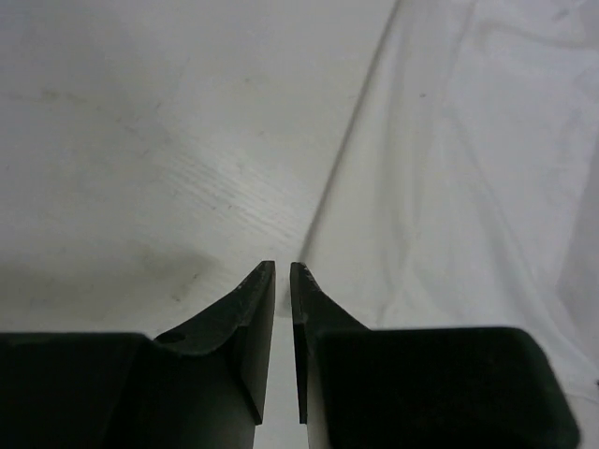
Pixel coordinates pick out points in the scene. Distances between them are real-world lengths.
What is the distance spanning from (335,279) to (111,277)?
0.12 meters

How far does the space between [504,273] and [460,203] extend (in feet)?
0.32

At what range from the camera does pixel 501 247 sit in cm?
32.0

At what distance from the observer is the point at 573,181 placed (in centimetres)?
38.8

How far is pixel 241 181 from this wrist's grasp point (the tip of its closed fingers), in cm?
5.6

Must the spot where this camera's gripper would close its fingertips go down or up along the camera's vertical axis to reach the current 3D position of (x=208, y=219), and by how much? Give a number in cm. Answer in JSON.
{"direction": "up", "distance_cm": 2.2}

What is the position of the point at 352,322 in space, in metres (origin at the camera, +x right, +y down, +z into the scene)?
(0.014, 0.021, 0.084)

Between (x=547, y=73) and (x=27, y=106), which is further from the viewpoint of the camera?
(x=547, y=73)

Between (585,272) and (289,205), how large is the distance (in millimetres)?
429

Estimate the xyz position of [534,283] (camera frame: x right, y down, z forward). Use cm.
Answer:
(24.3, 5.4, 36.2)

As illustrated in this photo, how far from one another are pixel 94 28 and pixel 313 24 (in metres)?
0.11

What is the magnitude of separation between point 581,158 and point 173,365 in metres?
0.49

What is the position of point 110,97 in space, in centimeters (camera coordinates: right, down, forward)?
(-7.4, -5.4, 14.7)

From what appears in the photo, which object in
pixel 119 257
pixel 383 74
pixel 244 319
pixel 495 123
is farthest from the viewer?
pixel 495 123

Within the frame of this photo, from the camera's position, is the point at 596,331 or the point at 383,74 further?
the point at 596,331

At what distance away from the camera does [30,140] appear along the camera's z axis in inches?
5.28

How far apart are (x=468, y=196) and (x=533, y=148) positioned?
11.0 centimetres

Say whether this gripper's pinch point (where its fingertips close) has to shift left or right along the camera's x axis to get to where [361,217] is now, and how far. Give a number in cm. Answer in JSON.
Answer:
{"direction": "right", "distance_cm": 4.8}

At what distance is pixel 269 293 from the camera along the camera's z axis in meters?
0.13

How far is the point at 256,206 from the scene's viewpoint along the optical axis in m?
0.19

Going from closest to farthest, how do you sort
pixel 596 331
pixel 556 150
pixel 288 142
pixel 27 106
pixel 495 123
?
pixel 27 106
pixel 288 142
pixel 495 123
pixel 556 150
pixel 596 331

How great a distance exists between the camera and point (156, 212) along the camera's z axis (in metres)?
0.16

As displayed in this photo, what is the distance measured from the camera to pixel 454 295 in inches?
11.35

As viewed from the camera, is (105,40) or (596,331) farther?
(596,331)

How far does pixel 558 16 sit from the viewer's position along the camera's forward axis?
1.105 feet

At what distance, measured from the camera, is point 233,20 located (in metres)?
0.17

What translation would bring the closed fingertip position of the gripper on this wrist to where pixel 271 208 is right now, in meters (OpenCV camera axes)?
(-0.006, -0.028, 0.042)
